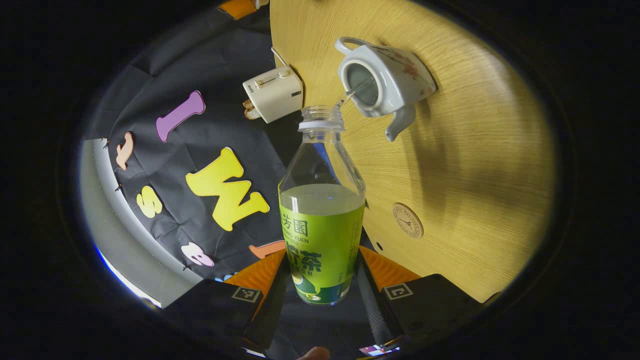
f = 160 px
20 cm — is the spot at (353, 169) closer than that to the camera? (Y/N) Y
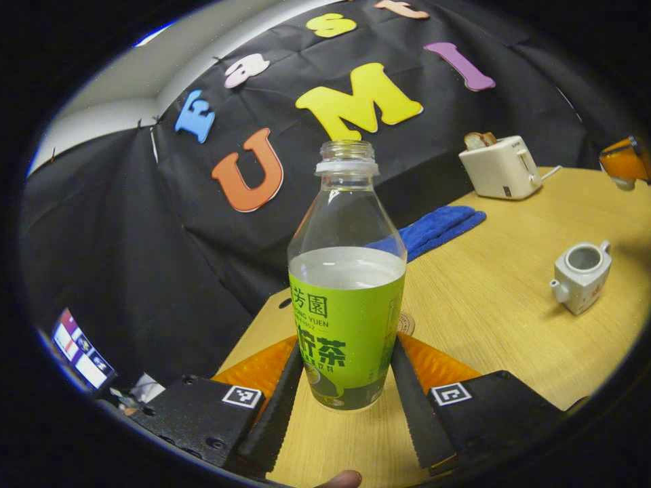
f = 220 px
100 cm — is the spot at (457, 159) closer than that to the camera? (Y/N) Y
